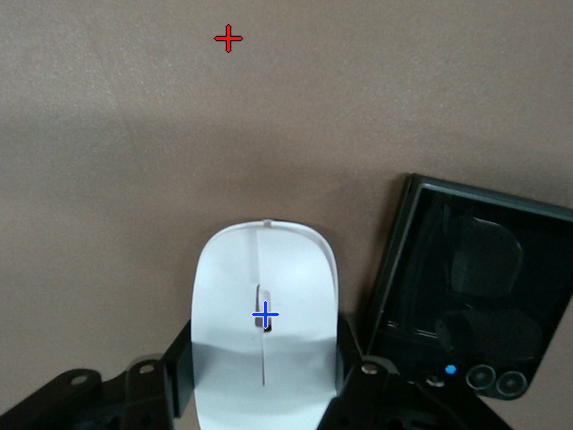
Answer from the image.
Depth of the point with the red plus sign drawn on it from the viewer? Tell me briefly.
Close to 4.9 inches.

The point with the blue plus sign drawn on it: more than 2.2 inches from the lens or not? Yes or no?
yes

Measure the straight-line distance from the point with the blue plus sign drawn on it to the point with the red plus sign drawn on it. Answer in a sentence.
The distance is about 4.0 inches.

